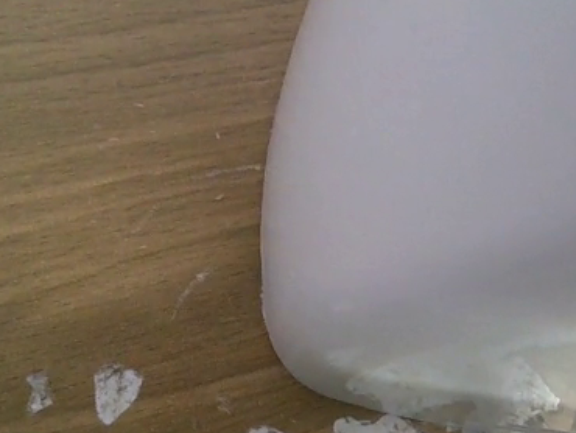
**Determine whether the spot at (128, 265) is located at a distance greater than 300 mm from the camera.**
Nope.

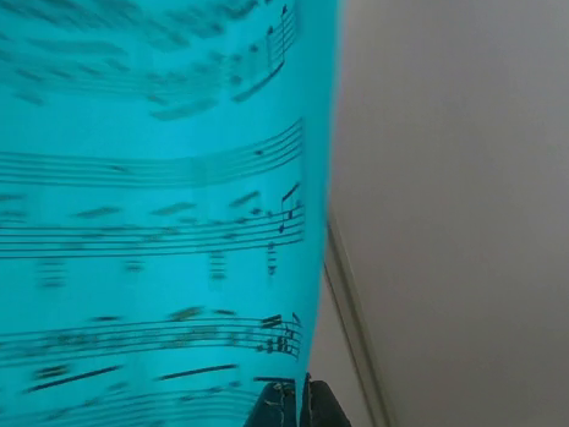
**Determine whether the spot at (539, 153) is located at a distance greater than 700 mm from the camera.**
Nope.

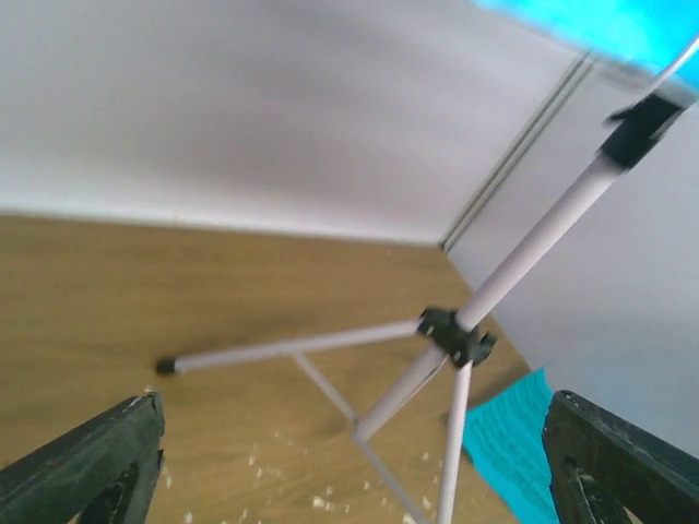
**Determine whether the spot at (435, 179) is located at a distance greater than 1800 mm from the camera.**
Nope.

